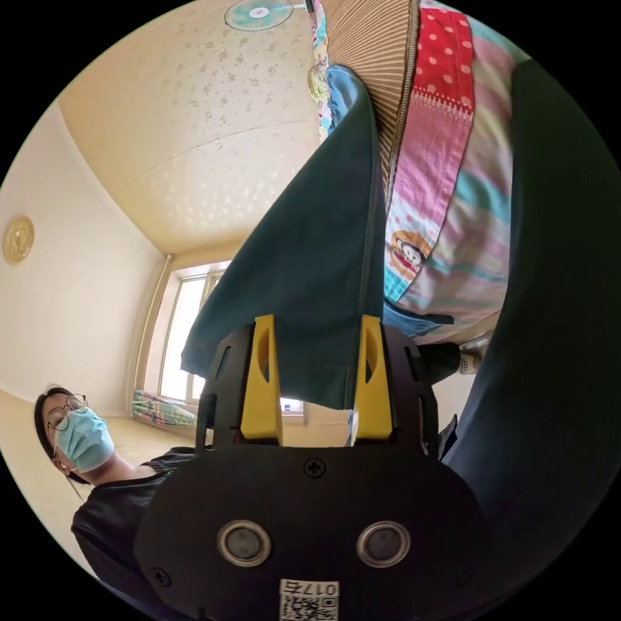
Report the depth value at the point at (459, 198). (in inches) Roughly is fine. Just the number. 6
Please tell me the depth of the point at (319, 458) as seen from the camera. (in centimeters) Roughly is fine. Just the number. 4
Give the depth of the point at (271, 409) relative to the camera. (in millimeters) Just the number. 64
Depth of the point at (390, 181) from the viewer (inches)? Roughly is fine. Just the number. 9
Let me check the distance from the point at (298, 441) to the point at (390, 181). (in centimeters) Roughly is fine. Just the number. 204
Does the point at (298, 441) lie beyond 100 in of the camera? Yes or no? No.
